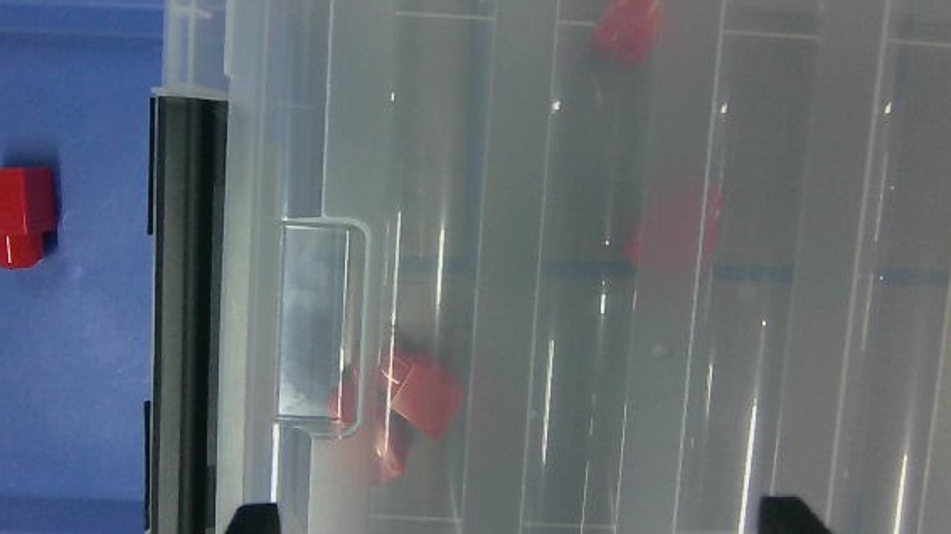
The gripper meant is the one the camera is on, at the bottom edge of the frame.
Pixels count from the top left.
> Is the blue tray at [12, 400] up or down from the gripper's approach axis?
down
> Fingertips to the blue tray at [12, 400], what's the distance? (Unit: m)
0.426
